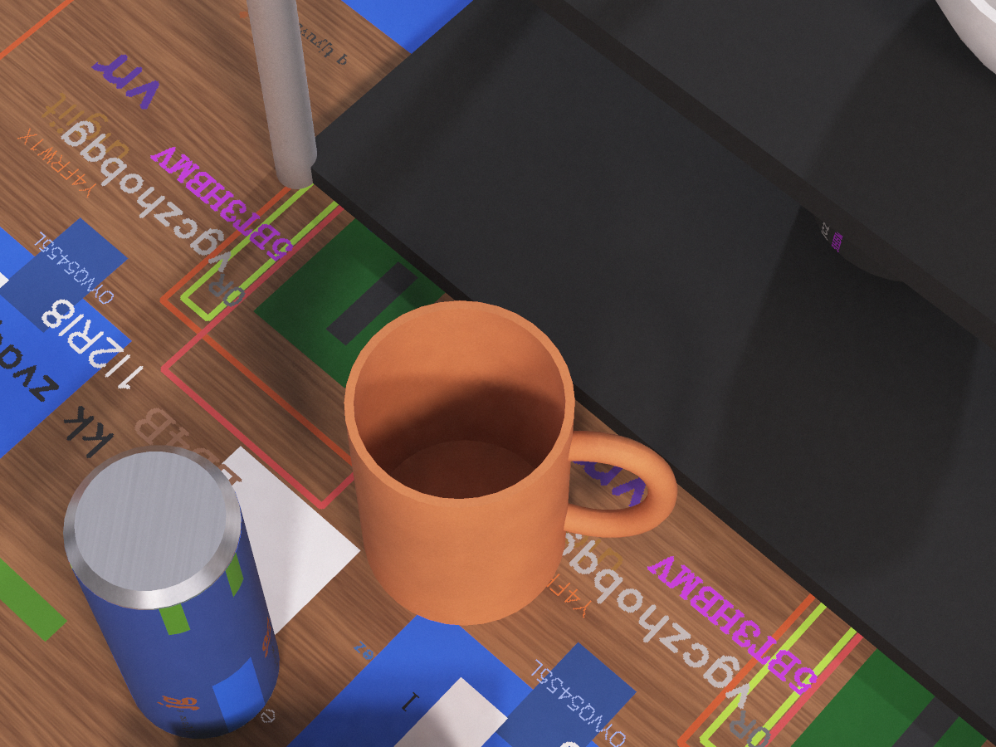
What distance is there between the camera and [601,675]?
30.06 inches

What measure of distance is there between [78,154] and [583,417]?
229 mm

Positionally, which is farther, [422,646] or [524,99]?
[524,99]

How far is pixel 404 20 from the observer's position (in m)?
0.891

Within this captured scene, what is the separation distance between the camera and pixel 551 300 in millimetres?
818

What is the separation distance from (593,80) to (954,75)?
28.2cm

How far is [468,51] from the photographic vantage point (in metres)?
0.870

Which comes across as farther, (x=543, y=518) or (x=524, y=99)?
(x=524, y=99)

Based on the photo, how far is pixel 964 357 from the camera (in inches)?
31.77

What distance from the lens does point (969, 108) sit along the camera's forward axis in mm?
592

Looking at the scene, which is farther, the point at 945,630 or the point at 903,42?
the point at 945,630

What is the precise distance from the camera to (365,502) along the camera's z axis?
71.9 centimetres

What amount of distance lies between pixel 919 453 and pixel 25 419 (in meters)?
0.330

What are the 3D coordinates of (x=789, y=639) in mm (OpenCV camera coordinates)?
(103, 94, 770)

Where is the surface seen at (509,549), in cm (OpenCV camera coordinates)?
(0.4, 5.8, 71.8)

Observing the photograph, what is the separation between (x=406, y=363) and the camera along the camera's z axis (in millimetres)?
733

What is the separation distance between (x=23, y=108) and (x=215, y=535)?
0.971 feet
